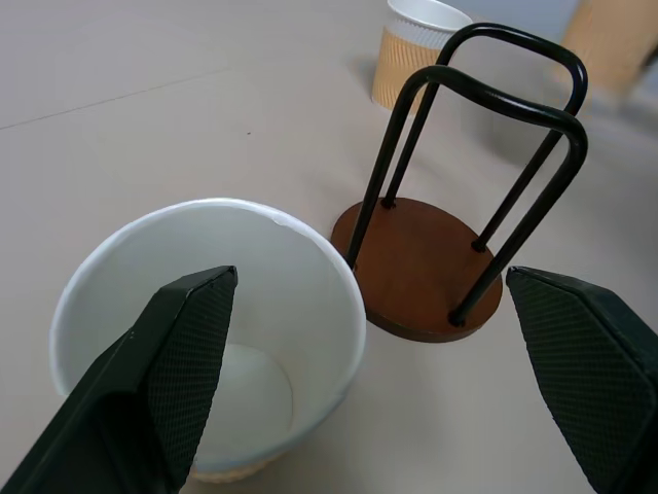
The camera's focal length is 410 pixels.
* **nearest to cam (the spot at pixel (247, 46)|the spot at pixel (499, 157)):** the spot at pixel (499, 157)
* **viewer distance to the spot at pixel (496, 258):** 18 centimetres
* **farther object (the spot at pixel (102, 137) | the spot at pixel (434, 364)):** the spot at pixel (102, 137)
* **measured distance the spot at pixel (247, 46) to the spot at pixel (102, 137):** 20 centimetres
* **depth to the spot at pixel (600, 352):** 7 centimetres
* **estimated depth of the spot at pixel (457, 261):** 24 centimetres
